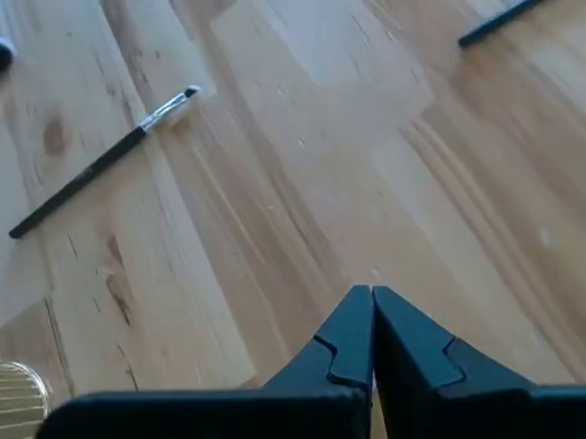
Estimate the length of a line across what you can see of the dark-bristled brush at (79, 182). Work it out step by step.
Real size ≈ 14.3 cm
Edges: (13, 238), (195, 86)
Size in pixels = √((195 - 13)² + (238 - 86)²) = 237 px
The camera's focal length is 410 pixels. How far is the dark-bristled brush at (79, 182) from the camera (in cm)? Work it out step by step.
Distance = focal length × real size / size in pixels = 410 × 14.3 / 237 = 24.7 cm
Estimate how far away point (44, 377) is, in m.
0.207
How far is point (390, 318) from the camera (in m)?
0.084
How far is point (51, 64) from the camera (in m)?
0.289
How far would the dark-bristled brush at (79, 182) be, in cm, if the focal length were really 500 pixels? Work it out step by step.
Distance = focal length × real size / size in pixels = 500 × 14.3 / 237 = 30.2 cm
